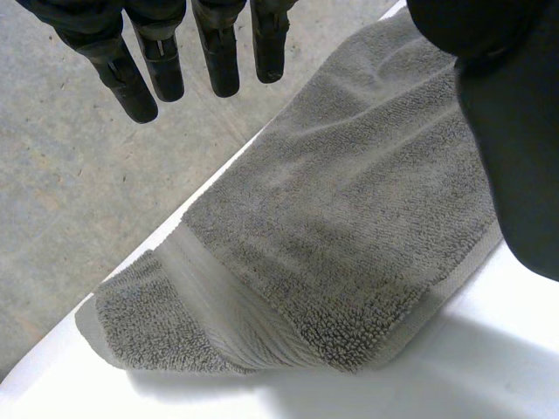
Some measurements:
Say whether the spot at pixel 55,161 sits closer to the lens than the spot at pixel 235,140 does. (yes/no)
Yes
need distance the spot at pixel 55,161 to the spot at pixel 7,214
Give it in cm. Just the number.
10.4
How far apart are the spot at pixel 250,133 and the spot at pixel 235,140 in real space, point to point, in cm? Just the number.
3.5
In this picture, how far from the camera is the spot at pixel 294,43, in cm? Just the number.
69.7
